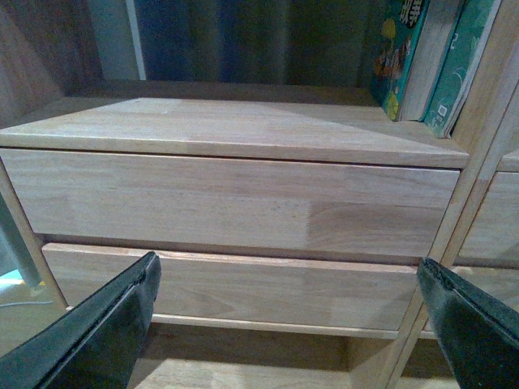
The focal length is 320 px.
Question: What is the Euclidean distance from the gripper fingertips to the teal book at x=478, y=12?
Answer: 15.4 inches, roughly.

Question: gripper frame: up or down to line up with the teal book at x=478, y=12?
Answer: You'd move up.

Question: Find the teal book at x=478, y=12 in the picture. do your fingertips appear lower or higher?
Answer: In the picture, the fingertips appear lower than the teal book at x=478, y=12.

